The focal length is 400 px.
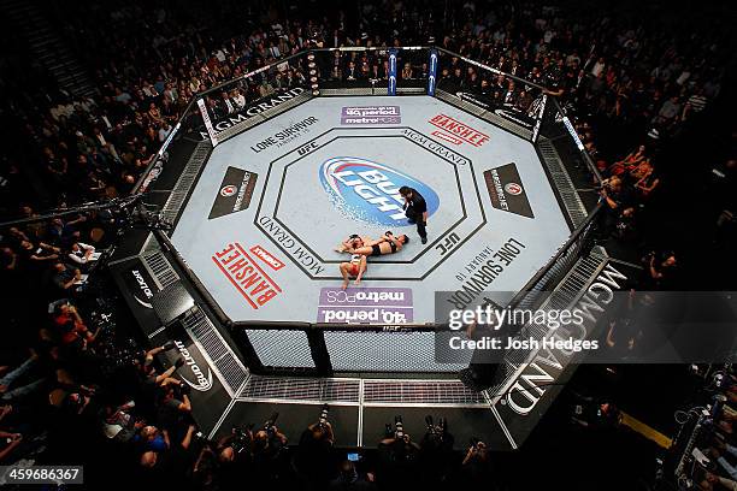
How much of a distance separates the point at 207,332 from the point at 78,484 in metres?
2.43

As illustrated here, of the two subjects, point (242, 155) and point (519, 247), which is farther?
point (242, 155)

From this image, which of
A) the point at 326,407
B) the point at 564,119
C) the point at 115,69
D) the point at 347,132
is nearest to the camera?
the point at 326,407

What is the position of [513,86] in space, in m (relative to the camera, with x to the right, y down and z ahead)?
(3.99, -4.39, 10.90)

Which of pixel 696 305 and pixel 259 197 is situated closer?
pixel 696 305

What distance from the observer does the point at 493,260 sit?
25.5 feet

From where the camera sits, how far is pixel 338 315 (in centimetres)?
695

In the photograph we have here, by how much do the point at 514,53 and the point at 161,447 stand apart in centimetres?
1441

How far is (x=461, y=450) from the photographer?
5129mm

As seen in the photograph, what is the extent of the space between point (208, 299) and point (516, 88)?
978cm

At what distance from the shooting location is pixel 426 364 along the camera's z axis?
19.0 feet

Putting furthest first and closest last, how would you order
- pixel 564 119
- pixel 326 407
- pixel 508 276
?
1. pixel 564 119
2. pixel 508 276
3. pixel 326 407

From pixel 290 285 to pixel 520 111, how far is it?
8.22 m

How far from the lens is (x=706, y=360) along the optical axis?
233 inches

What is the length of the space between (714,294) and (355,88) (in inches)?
431

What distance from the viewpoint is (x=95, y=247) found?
8.24 metres

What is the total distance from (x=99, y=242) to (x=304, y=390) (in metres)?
5.80

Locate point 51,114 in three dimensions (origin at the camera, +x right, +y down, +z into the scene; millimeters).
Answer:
(-9065, -3733, 11312)

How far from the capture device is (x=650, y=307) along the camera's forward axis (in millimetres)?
6133

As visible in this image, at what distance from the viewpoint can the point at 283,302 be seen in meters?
7.24

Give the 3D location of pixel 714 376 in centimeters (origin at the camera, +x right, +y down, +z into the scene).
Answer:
(478, 180, 547)

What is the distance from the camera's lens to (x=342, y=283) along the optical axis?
7.50 m
